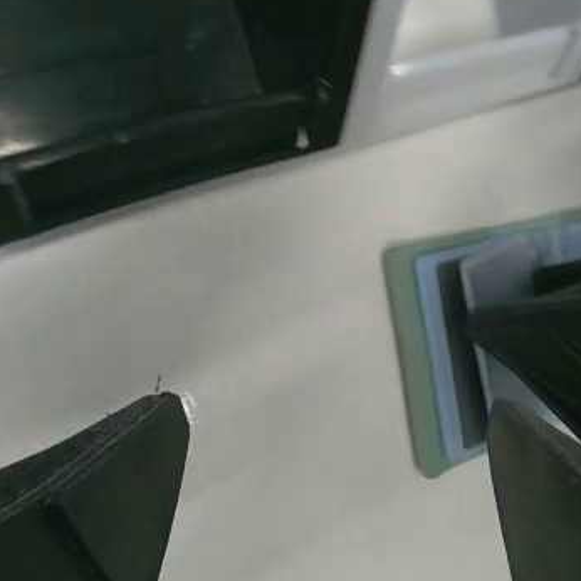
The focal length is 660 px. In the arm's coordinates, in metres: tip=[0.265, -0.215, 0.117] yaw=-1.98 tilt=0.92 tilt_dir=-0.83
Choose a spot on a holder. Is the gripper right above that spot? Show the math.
Holder: at (434, 365)
Going straight down, the gripper lands at: (207, 356)
Offset right in the picture ≈ 0.098 m
Offset up in the picture ≈ -0.008 m
Picture right, in the arm's axes = (cos(yaw), sin(yaw)) = (cos(-1.98), sin(-1.98)) = (-0.398, -0.917)
Picture up, in the arm's axes = (-sin(yaw), cos(yaw)) = (0.917, -0.398)
Move = offset right · picture right + offset up · picture up = 0.098 · (-0.398, -0.917) + (-0.008) · (0.917, -0.398) = (-0.046, -0.087) m
Goal = tip + move = (0.265, -0.215) + (-0.046, -0.087) = (0.219, -0.302) m
Length of the move = √((-0.046)² + (-0.087)²) = 0.098 m
Lined up (within 0.02 m)? 0.098 ≥ 0.02, so no
